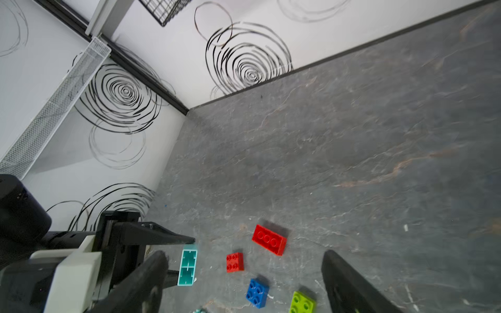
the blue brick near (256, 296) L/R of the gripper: Right
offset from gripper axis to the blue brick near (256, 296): 2 cm to the right; 27 cm down
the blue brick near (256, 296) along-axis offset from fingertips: 11 cm
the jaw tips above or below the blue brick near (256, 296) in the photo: Above
